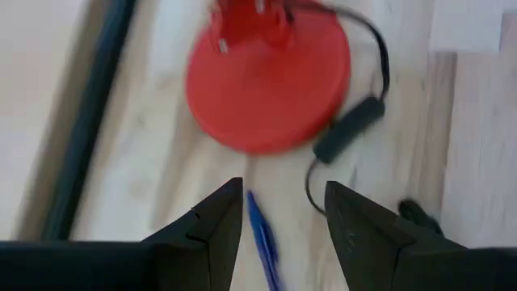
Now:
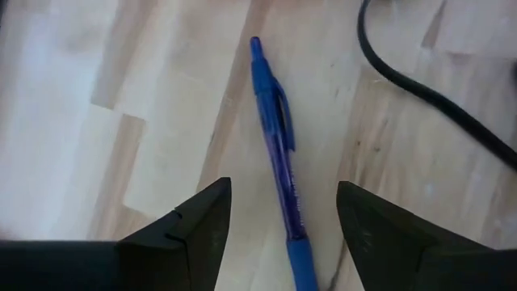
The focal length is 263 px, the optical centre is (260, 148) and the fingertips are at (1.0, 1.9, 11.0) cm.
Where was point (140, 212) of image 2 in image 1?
out of view
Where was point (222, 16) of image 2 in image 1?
[229, 173]
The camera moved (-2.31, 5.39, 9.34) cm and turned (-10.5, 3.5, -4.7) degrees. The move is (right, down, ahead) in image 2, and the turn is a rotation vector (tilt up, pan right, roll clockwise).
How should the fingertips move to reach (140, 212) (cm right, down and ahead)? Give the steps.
Match in image 1: out of view, so can't triangulate
Estimated depth: about 15.7 cm
Right of the camera: about -7.3 cm
Down from the camera: about 3.9 cm
From the fingertips = (right, down, depth) - fingertips = (-7.3, 3.9, 15.7) - (1.0, 1.9, 11.0) = (-8.3, 2.0, 4.7) cm
Would closing now pinch that exact spot? no
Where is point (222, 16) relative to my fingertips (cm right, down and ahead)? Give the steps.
Match in image 1: (229, 173)
Lens distortion: small
Without the rotation = (229, 173) rotated by (10.5, -3.5, 4.7) degrees = (213, 121)
Shift in y = 121 - 16 = 105 px
Pixels from centre = 121 - 148 = -27 px
Depth = (focal length * move down - pixels from centre * move ahead) / shift = (263 * 5.39 - (-27) * 9.34) / 105 = (1417.57 - (-252.18)) / 105 = 1669.75 / 105 = 15.9 cm
Right of the camera = (x - centre x) * depth / focal length = (222 - 260) * 15.9 / 263 = -2.3 cm
Down from the camera = (y - centre y) * depth / focal length = (16 - 148) * 15.9 / 263 = -8.0 cm
From the fingertips = (right, down, depth) - fingertips = (-2.3, -8.0, 15.9) - (1.0, 1.9, 11.0) = (-3.3, -9.9, 4.9) cm
Would closing now pinch that exact spot? no
